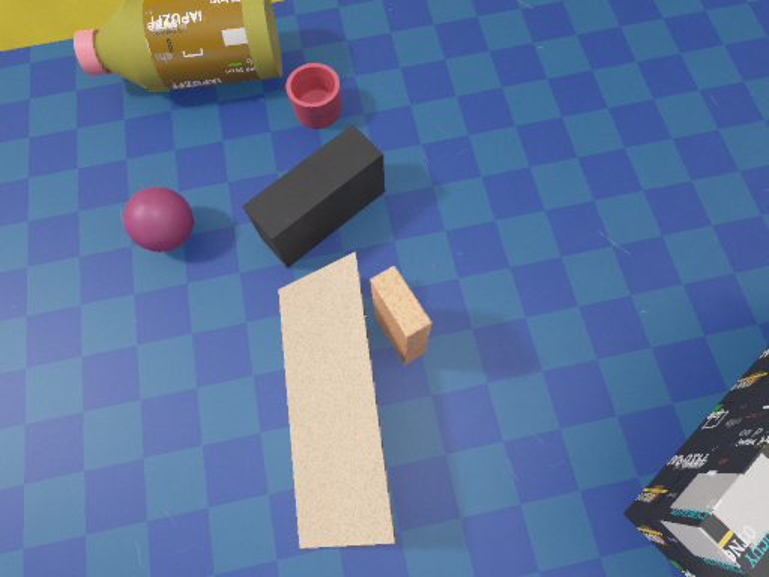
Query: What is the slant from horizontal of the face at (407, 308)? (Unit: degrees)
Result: 0°
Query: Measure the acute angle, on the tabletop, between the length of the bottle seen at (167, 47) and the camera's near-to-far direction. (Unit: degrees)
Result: 86°
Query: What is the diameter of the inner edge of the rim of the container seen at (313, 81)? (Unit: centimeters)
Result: 3 cm
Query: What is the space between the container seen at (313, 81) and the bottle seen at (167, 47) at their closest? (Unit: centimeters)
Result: 1 cm
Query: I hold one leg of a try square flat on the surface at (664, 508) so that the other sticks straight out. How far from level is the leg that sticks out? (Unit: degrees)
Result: 0°
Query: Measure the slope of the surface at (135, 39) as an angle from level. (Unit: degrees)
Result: 37°
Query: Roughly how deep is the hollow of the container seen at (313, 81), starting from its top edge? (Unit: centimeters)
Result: 2 cm
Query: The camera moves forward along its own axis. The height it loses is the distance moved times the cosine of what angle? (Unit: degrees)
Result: 19°
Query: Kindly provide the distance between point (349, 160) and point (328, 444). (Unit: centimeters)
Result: 17 cm
